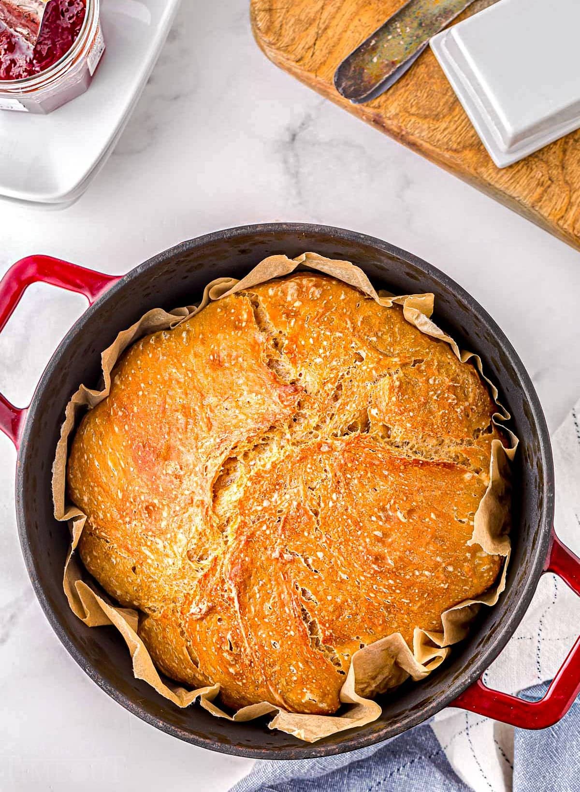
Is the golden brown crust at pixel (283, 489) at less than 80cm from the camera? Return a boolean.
True

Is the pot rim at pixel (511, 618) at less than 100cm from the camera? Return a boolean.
True

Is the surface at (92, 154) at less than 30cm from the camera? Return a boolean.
False

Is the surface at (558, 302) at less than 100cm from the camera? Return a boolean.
True

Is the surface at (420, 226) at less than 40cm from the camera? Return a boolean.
False

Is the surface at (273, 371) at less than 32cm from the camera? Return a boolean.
False

